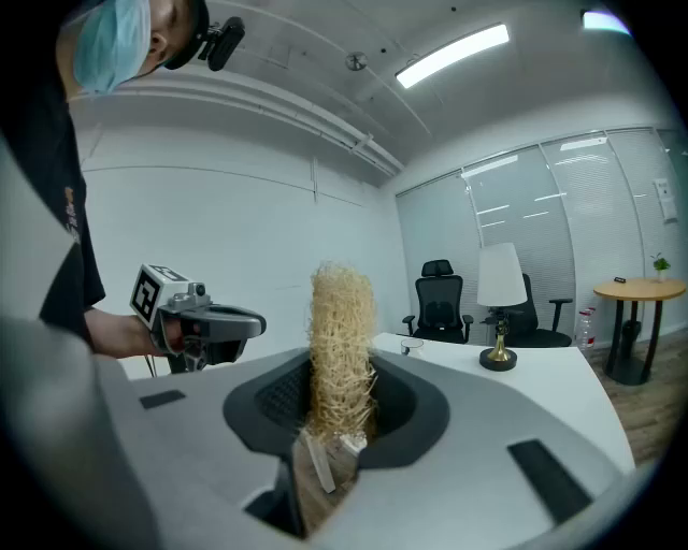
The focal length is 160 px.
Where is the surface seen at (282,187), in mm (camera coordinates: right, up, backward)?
(-652, 902, -1575)

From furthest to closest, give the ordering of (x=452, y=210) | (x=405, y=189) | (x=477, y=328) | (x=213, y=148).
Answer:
(x=405, y=189), (x=452, y=210), (x=477, y=328), (x=213, y=148)

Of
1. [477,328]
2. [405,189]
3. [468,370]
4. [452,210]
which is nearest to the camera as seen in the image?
[468,370]

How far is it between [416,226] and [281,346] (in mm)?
2345

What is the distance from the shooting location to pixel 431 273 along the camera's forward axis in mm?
1730

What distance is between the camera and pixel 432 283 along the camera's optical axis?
170.9 cm

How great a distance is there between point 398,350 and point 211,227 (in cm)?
162.2

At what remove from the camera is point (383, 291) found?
2367mm

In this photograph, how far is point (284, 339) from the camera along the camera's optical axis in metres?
1.427

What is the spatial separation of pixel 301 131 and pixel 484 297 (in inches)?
103.60

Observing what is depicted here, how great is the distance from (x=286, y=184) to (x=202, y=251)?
1091 millimetres

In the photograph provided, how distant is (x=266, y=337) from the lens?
1328 mm

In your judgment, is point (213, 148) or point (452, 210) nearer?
point (213, 148)

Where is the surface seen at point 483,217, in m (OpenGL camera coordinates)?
(1.705, 0.656, -1.565)

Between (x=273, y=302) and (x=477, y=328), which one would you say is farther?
(x=477, y=328)

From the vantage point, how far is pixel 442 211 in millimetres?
1964

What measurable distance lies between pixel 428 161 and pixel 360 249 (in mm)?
1719

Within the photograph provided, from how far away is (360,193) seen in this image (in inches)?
92.26

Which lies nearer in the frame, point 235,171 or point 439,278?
point 235,171

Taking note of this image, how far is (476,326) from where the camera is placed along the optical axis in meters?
1.670

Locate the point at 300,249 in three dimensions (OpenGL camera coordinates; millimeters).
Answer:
(-441, 225, -1647)

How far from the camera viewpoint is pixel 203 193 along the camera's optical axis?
109.6 cm

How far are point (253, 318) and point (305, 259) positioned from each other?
152.5cm
